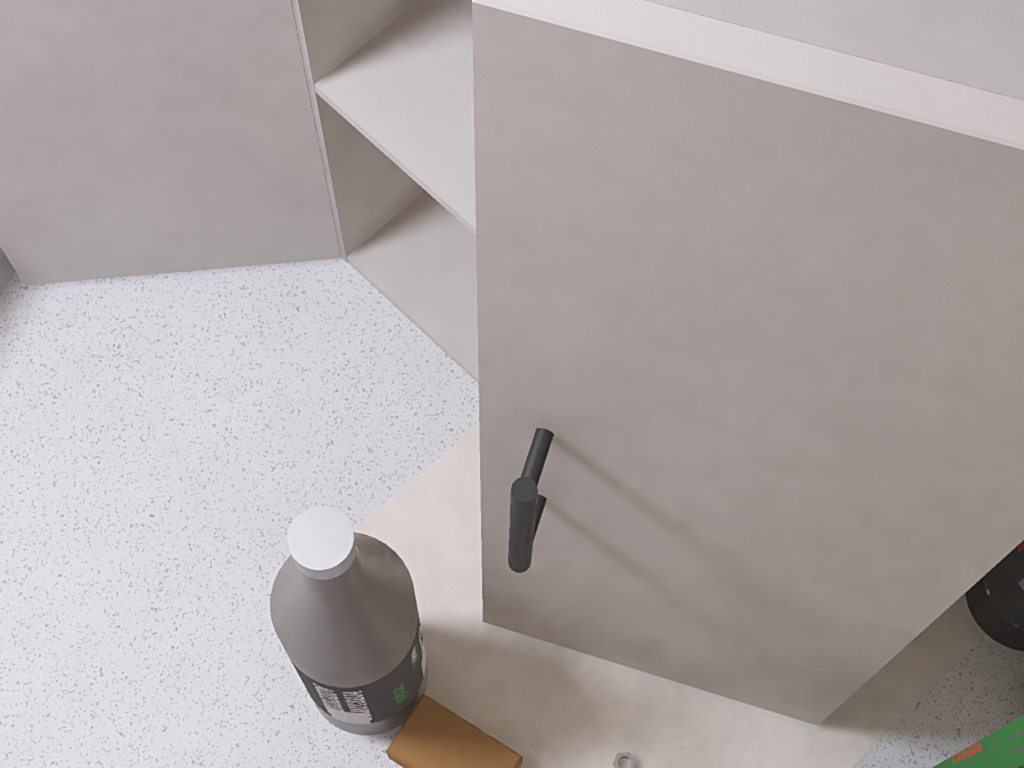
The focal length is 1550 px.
Input: Given the block seen at (446, 741) and the bottle seen at (349, 623), return the one closer to the camera.
Output: The bottle
Input: Give me the depth of the point at (138, 238).
Output: 1036 millimetres
Input: camera to the point at (401, 701) longer than camera to the point at (670, 13)? (yes/no)
Output: Yes
Input: farther from camera: the point at (898, 298) than the point at (561, 52)? (yes/no)
Output: Yes
Input: How far back from the lens is the point at (362, 567)?
Output: 751 millimetres
Input: Estimate the distance from the camera to the point at (401, 190).
Output: 1078 millimetres
